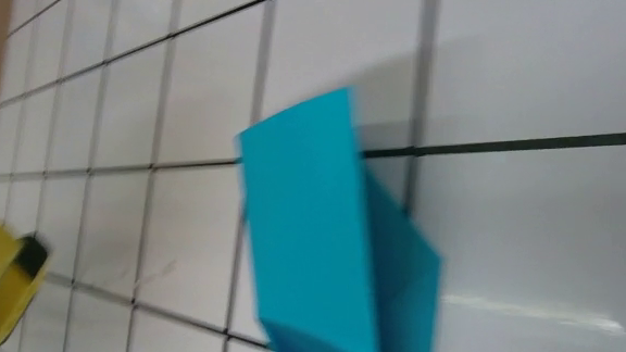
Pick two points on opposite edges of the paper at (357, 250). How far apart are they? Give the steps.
Actual size ≈ 8.5 cm
Edge pixels: (253, 262), (429, 242)
Apparent size = sqrt((429 - 253)^2 + (262 - 242)^2) = 177 px
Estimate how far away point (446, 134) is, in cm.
17.6
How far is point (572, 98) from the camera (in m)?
0.148
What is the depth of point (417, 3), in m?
0.190
